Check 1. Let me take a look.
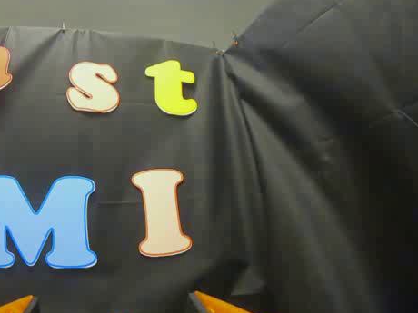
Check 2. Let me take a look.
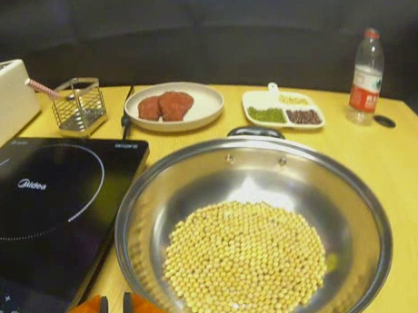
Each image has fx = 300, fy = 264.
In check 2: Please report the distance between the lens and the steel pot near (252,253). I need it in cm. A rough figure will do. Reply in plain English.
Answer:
The camera is 29 cm from the steel pot near (252,253).
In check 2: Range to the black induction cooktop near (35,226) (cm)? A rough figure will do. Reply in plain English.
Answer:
26 cm from the camera.
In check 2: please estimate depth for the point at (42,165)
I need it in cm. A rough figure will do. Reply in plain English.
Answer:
Roughly 36 cm from the viewpoint.
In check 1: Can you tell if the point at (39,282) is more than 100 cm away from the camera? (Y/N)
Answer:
N
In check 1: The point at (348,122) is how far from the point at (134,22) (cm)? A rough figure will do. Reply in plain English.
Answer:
Close to 219 cm.
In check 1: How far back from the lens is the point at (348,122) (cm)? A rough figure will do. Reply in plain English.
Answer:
I'd say 69 cm.
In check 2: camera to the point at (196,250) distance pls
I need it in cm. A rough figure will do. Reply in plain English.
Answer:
About 29 cm from the camera.
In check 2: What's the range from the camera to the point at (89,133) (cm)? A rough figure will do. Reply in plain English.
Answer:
Estimated at 53 cm.
